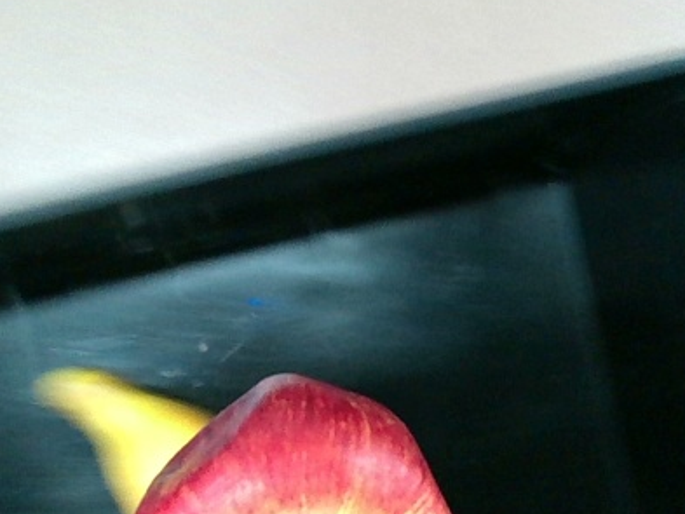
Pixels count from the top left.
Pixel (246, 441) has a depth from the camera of 13 cm.
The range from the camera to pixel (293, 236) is 26 cm.
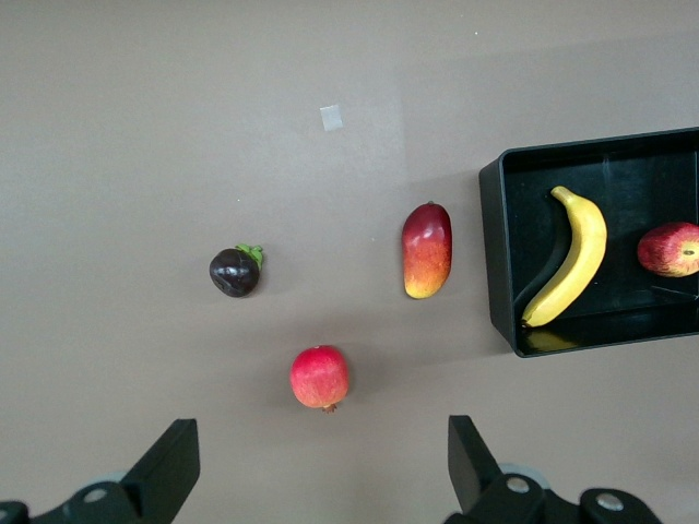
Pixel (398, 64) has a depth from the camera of 54 cm.
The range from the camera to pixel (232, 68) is 53 cm.
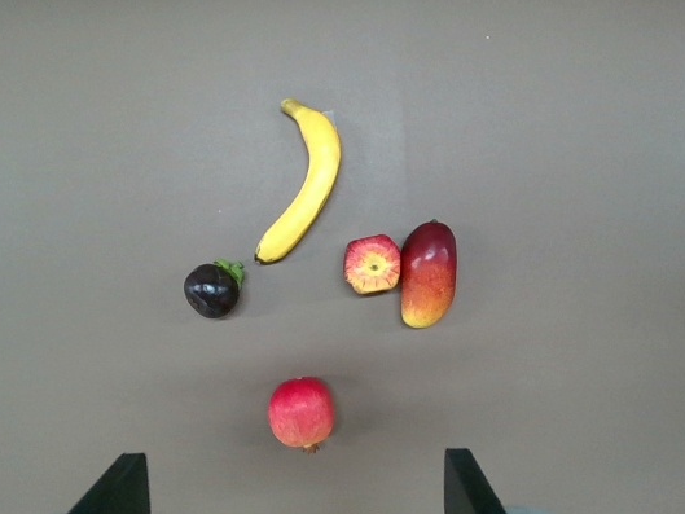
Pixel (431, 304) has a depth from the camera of 56 cm.
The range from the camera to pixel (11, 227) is 59 cm.
